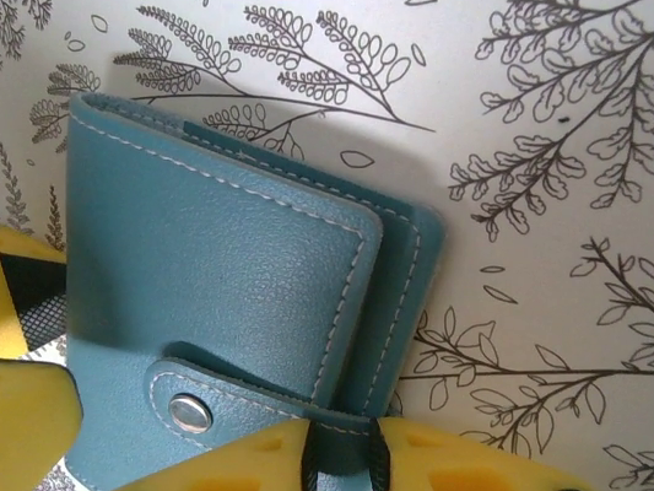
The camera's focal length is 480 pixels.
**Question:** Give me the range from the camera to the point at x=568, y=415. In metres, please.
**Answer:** Approximately 0.079 metres

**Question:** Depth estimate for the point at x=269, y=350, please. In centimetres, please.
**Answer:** Approximately 8.9 centimetres

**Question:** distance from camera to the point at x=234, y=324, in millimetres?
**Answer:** Approximately 91 millimetres

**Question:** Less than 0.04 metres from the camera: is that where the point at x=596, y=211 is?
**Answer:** No

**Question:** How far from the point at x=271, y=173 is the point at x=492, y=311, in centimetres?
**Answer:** Approximately 4.4 centimetres

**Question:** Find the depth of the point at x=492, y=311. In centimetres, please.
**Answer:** Approximately 8.1 centimetres

